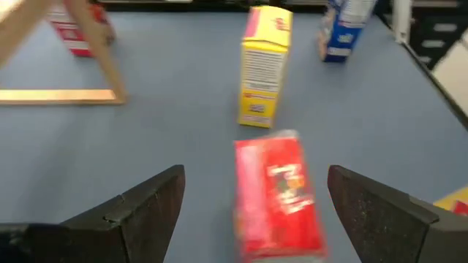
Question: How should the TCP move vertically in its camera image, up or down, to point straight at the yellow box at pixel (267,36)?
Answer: up

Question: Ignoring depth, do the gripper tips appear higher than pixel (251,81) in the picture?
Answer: no

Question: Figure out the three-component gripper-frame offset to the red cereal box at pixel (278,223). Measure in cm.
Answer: 1.2 cm to the right, then 2.8 cm down, then 0.0 cm forward

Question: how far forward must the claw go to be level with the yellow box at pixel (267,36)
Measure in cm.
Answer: 13.7 cm

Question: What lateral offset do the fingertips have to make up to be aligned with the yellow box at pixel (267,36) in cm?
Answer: 1.8 cm to the right

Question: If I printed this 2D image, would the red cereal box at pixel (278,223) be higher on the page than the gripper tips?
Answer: no

